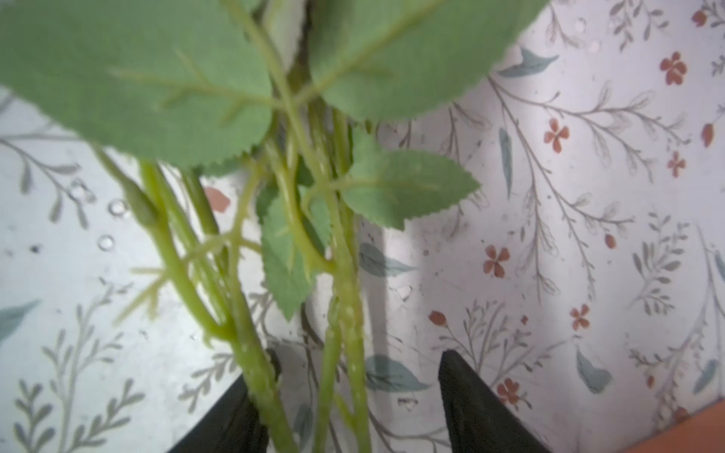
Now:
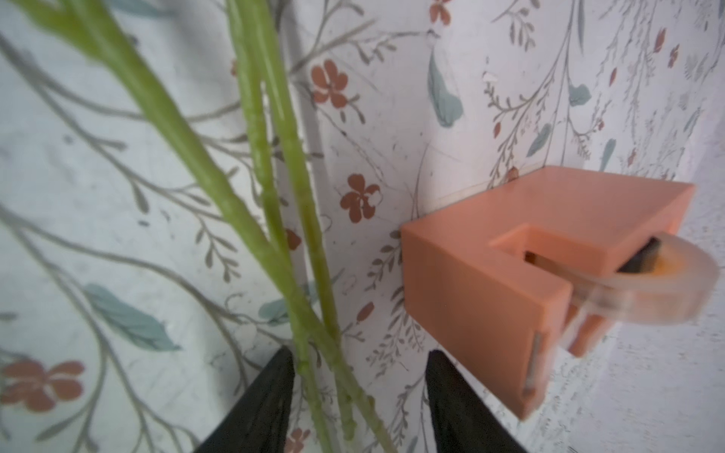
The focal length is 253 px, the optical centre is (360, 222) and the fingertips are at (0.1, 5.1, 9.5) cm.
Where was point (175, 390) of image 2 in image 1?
out of view
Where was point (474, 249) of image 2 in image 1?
out of view
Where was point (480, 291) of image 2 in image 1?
out of view
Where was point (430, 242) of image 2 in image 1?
out of view
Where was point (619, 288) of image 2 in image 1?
out of view
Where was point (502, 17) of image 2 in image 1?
[636, 302]
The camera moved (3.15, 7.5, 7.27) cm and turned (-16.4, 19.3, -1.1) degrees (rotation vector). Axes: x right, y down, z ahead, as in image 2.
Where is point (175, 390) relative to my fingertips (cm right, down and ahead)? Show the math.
Match in image 1: out of view, so can't triangulate
Estimated depth ≈ 8.0 cm
Right of the camera ≈ -5.9 cm
Down from the camera ≈ 5.0 cm
Offset = (right, down, depth) − fingertips = (-5.9, 5.0, 8.0) − (0.1, 5.1, 9.5) = (-6.0, -0.1, -1.5) cm
Would the fingertips close on that exact spot? no
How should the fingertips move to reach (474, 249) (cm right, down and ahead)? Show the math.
Match in image 1: out of view, so can't triangulate
Estimated depth ≈ 8.4 cm
Right of the camera = (x − centre x) × depth ÷ focal length = (474 − 360) × 8.4 ÷ 253 = 3.8 cm
Down from the camera = (y − centre y) × depth ÷ focal length = (249 − 222) × 8.4 ÷ 253 = 0.9 cm
Offset = (right, down, depth) − fingertips = (3.8, 0.9, 8.4) − (0.1, 5.1, 9.5) = (3.7, -4.2, -1.1) cm
Would the fingertips close on that exact spot? no
